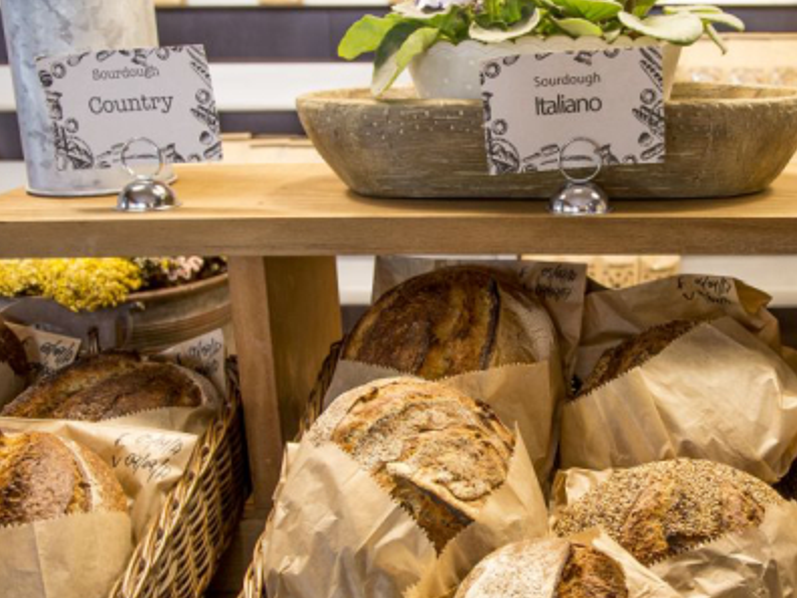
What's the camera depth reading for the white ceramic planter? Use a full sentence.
The range from the camera to the white ceramic planter is 119.4 centimetres.
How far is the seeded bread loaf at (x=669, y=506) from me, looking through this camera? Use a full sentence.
The z-distance from the camera to the seeded bread loaf at (x=669, y=506) is 114.3 centimetres.
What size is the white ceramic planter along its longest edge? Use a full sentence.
At full length, the white ceramic planter measures close to 23.0 centimetres.
